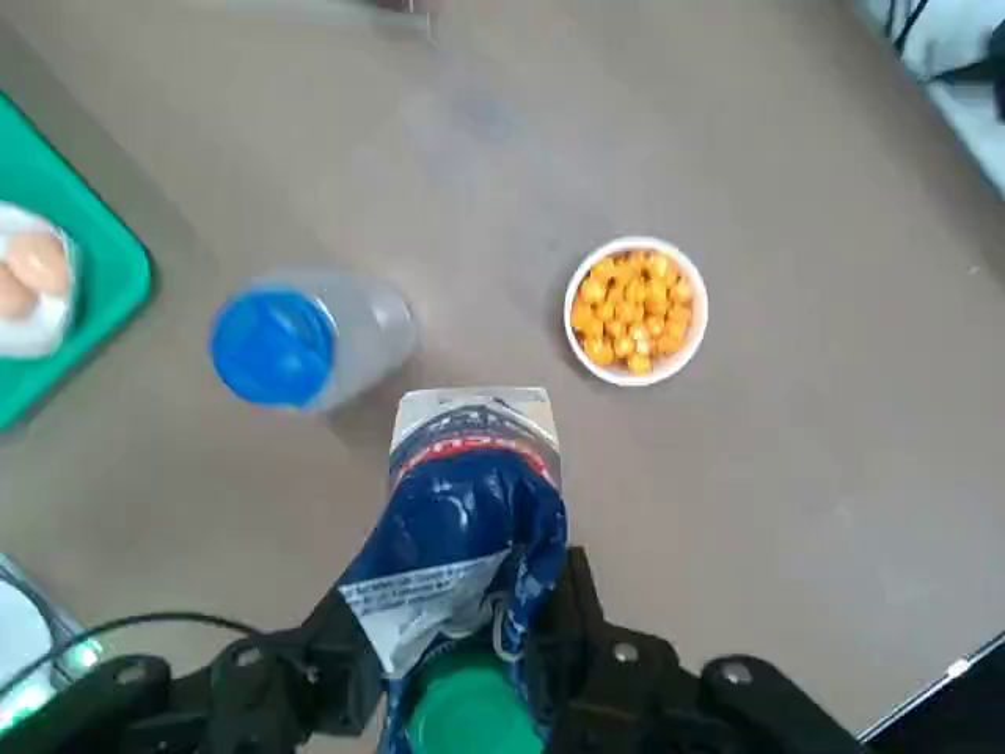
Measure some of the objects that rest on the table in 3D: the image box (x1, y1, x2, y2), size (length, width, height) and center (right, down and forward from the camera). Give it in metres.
- clear bottle with blue cap: [209, 269, 418, 413]; [0.077, 0.069, 0.256]; [-0.108, -0.030, 0.431] m

